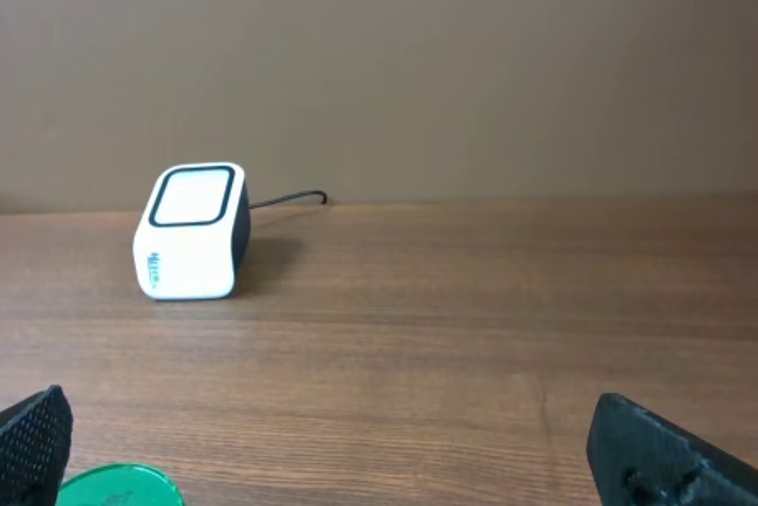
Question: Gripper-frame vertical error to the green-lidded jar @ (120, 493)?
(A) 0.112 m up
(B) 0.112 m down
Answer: (B)

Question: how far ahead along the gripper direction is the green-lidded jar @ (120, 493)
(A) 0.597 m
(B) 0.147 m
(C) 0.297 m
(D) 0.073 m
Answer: (D)

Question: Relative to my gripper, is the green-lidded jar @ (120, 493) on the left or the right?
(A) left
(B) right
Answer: (A)

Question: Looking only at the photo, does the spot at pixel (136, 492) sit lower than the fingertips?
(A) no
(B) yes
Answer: (B)

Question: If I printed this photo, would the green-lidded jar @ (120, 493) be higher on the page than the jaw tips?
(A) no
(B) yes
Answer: (A)

